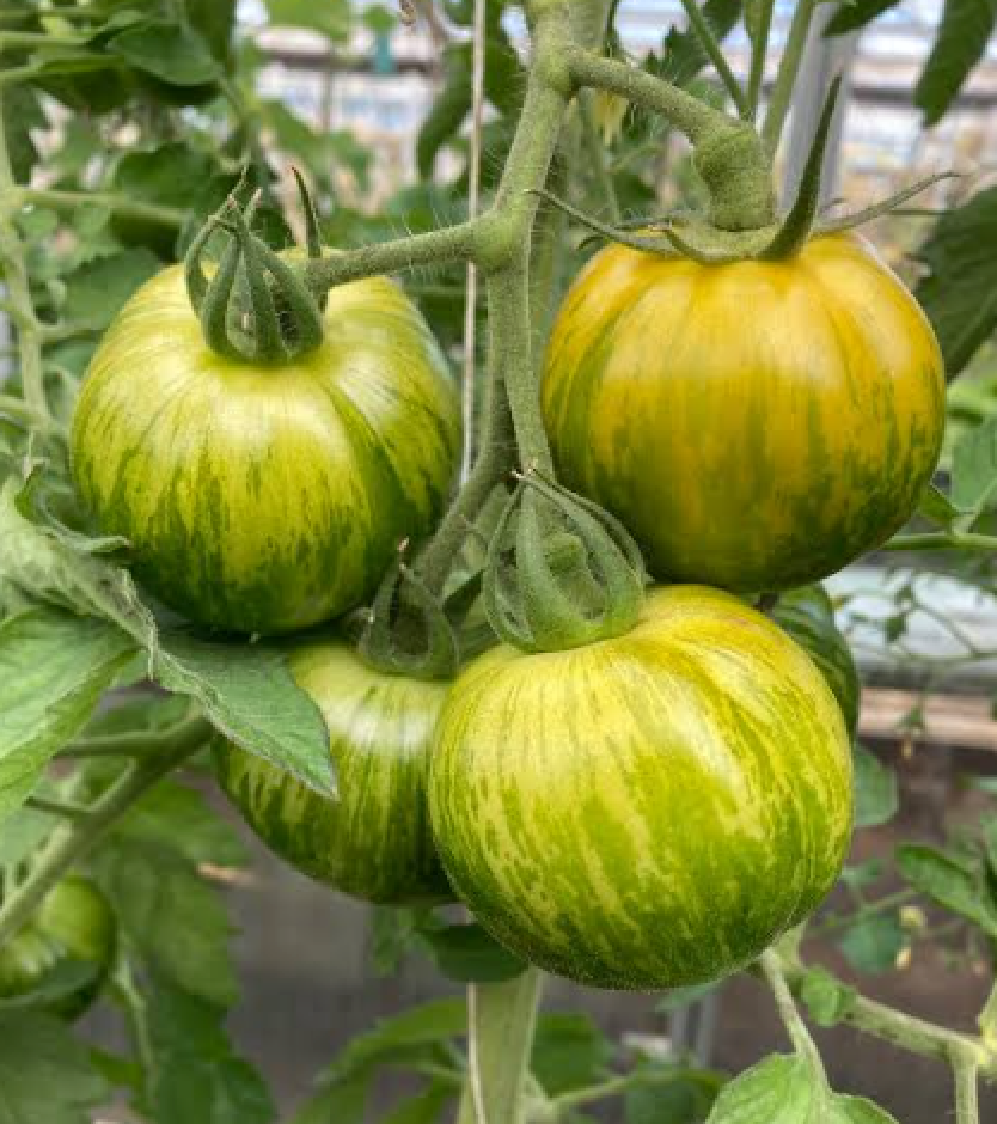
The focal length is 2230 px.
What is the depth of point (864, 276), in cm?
34.0
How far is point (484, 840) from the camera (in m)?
0.326
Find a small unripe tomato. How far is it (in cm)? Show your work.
Pixel: (744, 407)
Edges: (543, 383), (940, 431)
Size in the image = √((940 − 543)² + (431 − 383)²) = 400 px
Physical size ≈ 6.1 cm
Depth = focal length × physical size ÷ size in the image = 2230 × 6.1 ÷ 400 = 34.0 cm
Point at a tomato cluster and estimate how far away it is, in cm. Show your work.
Pixel: (575, 740)
Edges: (80, 481), (847, 661)
Size in the image = √((847 − 80)² + (661 − 481)²) = 788 px
Physical size ≈ 12.1 cm
Depth = focal length × physical size ÷ size in the image = 2230 × 12.1 ÷ 788 = 34.2 cm
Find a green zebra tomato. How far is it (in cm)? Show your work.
Pixel: (644, 792)
Edges: (443, 850), (845, 740)
Size in the image = √((845 − 443)² + (850 − 740)²) = 417 px
Physical size ≈ 6.0 cm
Depth = focal length × physical size ÷ size in the image = 2230 × 6.0 ÷ 417 = 32.1 cm
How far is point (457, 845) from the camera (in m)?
0.332
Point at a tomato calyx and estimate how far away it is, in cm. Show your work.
Pixel: (254, 290)
Edges: (230, 197), (276, 364)
Size in the image = √((276 − 230)² + (364 − 197)²) = 173 px
Physical size ≈ 2.7 cm
Depth = focal length × physical size ÷ size in the image = 2230 × 2.7 ÷ 173 = 34.8 cm
